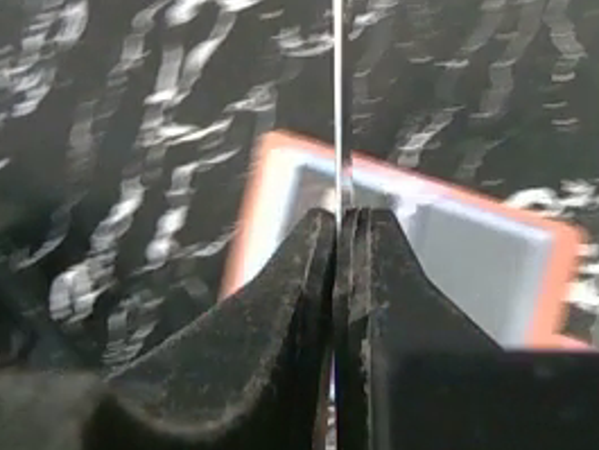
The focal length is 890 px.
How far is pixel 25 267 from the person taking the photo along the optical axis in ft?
1.757

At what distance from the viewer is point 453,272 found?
1.183ft

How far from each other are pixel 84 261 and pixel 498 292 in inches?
9.84

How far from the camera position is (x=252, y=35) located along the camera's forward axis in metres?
0.436

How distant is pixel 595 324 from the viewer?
33.4 centimetres

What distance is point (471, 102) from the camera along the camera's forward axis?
1.197 ft

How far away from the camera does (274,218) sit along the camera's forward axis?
0.417 m

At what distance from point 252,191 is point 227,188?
16mm

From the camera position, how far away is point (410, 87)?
382mm

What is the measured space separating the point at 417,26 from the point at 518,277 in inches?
4.62

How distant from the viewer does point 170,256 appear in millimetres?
466

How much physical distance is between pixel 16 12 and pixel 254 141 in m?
0.207

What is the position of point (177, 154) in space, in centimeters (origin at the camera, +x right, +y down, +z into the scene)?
(-6.2, -3.7, 46.5)

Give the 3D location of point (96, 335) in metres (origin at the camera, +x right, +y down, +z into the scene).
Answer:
(-0.108, 0.058, 0.499)

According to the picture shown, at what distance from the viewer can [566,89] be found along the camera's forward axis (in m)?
0.340

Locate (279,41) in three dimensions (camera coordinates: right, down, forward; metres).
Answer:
(-0.010, -0.088, 0.426)
